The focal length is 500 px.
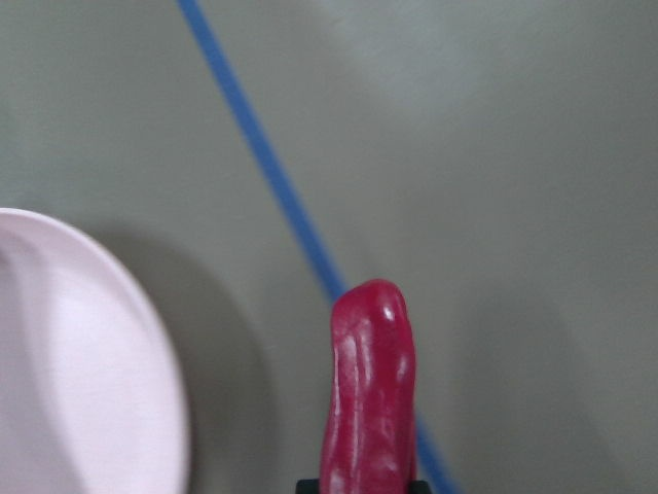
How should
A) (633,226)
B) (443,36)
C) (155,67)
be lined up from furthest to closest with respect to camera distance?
(155,67), (443,36), (633,226)

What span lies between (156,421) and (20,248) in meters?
0.117

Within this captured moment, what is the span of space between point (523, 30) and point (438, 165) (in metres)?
0.078

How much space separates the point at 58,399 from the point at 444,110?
0.813ft

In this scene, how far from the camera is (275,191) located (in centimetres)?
25.4

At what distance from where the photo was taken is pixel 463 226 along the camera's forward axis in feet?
0.772

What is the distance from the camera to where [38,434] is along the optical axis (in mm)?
259

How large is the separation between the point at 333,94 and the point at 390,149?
4.2 cm

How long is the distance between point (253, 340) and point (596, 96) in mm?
199

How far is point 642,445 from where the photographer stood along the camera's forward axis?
0.687 feet

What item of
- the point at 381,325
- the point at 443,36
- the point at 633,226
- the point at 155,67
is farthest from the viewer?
the point at 155,67

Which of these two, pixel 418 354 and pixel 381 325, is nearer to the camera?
pixel 381 325

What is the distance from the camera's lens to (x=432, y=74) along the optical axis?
25.0 cm

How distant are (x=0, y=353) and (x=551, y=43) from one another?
0.323m

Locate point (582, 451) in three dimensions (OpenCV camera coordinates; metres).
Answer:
(0.089, 0.087, 0.213)

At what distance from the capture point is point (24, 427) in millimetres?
260

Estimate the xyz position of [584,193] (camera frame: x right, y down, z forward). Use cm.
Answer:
(9.5, -2.4, 22.7)

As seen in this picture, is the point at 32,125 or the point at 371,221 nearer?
the point at 371,221

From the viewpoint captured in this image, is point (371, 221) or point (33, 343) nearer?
point (371, 221)

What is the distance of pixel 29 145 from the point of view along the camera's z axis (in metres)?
0.289

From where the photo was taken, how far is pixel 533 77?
238mm

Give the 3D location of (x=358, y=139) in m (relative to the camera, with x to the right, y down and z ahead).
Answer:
(-0.008, -0.054, 0.251)

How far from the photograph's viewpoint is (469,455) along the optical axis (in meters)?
0.222
